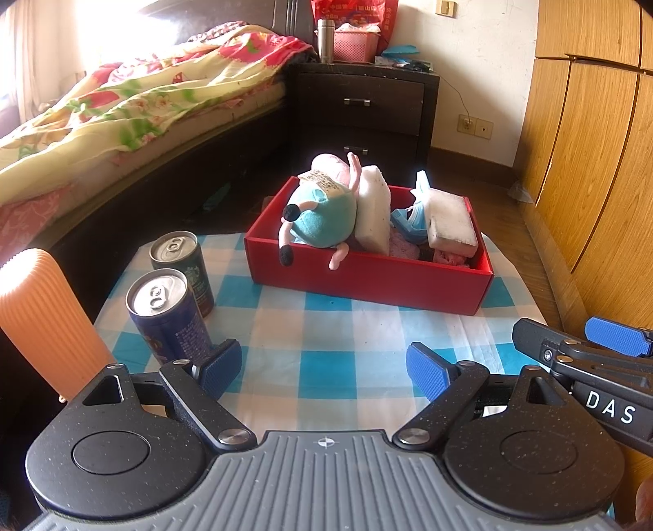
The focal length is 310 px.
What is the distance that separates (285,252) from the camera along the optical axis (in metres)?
0.283

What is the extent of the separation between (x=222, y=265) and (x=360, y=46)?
3.527 feet

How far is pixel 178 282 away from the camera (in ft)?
0.719

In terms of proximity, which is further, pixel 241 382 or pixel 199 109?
pixel 199 109

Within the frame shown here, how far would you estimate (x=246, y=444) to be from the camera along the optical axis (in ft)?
0.196

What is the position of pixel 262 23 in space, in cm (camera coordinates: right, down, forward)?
(-29.1, -115.4, 101.5)

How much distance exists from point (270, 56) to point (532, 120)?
1072mm

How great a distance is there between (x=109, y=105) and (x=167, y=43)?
1.068 metres

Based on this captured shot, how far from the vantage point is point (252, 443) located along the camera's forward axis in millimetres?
61

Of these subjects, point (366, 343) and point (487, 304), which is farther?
point (487, 304)

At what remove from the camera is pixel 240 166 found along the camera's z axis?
0.876 metres

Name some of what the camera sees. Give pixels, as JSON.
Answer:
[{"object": "wardrobe", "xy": [592, 143]}]

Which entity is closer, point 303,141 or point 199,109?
point 199,109

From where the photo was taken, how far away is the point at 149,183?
1.779ft

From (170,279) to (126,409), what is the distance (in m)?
0.177

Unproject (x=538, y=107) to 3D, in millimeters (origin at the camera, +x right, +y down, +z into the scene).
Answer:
(862, -685, 868)

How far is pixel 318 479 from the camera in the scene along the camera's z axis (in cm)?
4.9

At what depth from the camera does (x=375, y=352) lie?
0.311 m
